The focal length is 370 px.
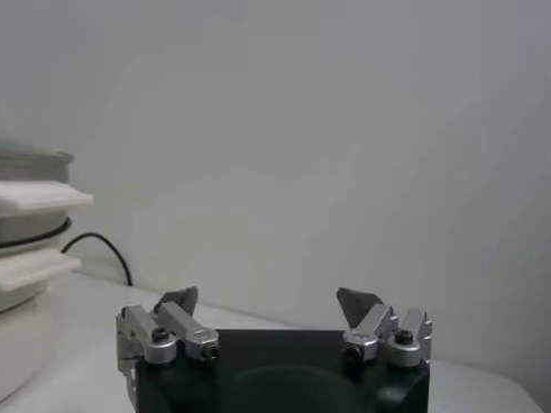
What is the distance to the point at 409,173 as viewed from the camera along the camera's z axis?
522 millimetres

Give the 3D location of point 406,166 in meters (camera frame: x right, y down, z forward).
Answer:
(0.181, -0.055, 0.522)

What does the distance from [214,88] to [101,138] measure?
0.222 m

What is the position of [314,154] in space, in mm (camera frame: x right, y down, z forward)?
(57, -77, 548)

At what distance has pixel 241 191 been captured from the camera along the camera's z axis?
57.6 centimetres

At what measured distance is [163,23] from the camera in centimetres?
57.9

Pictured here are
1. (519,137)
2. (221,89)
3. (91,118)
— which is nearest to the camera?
(519,137)

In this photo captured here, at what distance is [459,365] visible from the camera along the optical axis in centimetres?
52.7

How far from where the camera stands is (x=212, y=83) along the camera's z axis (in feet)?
1.881

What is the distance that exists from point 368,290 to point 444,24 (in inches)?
14.78

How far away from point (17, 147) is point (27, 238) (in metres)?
0.075

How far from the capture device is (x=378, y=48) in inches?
20.34

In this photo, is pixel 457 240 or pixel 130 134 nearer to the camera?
pixel 457 240

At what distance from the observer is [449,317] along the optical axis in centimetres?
52.9

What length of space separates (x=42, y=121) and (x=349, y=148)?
545 mm

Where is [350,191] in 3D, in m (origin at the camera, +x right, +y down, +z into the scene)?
(0.108, -0.022, 0.541)

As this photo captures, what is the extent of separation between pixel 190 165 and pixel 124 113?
0.149m

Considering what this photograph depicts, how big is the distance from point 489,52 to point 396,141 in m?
0.156

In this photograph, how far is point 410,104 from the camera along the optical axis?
0.514 metres

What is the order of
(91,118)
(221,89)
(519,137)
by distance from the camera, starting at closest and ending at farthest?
(519,137)
(221,89)
(91,118)

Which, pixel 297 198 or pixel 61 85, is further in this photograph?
pixel 61 85

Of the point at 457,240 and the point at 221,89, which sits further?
the point at 221,89

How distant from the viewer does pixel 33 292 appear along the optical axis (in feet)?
1.044
